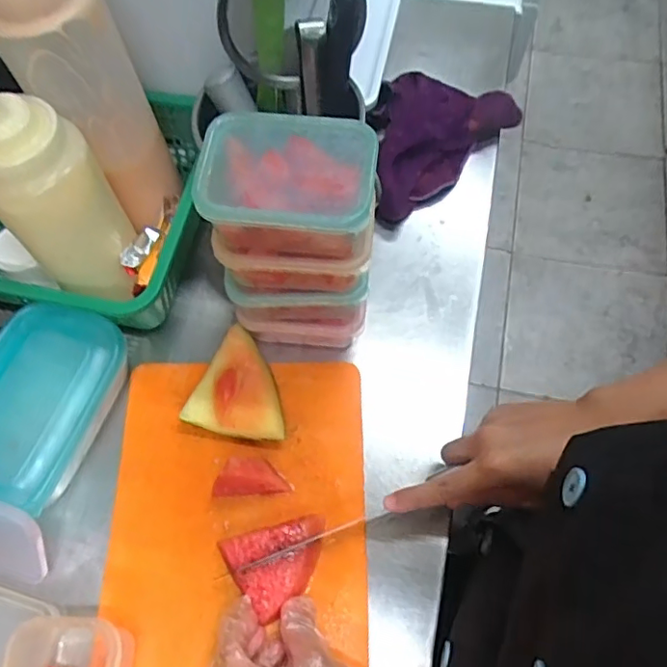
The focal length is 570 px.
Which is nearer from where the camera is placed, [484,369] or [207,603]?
[207,603]

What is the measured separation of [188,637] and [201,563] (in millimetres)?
51

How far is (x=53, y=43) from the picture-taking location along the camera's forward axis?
1.175ft

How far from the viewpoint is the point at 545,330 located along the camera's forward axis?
1.427m

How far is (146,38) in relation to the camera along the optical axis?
47.8cm

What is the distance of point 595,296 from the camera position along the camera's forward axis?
145.4 cm

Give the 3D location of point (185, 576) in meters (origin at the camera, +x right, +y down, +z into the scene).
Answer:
(-0.113, 0.186, 0.424)

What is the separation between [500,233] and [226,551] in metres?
1.331

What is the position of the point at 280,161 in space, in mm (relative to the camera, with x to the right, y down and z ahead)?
(-33, -107, 356)

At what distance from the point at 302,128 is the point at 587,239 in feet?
4.493

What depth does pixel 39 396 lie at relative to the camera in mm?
445

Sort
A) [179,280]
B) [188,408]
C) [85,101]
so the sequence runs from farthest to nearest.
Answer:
[179,280], [188,408], [85,101]

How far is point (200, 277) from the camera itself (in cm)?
50.7

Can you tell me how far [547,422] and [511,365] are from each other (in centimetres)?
106.7

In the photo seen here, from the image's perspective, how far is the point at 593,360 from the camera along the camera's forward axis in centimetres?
139.3

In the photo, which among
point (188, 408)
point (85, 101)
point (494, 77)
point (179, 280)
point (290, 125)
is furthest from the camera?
point (494, 77)

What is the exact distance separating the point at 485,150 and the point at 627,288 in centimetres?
103.6

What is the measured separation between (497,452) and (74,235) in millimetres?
342

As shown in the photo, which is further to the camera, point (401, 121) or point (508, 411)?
point (401, 121)

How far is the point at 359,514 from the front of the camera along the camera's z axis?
43.9 centimetres

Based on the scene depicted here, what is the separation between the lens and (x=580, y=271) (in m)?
1.480

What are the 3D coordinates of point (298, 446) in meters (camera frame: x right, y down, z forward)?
(-0.029, 0.094, 0.465)

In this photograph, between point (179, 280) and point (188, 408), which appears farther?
point (179, 280)
